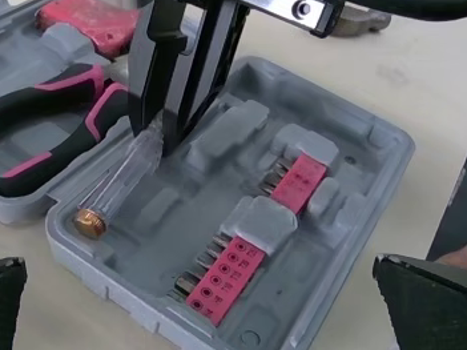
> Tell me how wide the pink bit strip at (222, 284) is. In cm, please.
1.6 centimeters
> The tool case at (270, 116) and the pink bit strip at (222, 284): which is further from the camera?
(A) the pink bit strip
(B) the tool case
(B)
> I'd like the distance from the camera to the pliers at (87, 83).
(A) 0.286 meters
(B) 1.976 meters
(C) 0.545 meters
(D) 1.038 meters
(A)
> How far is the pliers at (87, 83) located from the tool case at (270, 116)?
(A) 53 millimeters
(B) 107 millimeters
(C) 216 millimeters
(B)
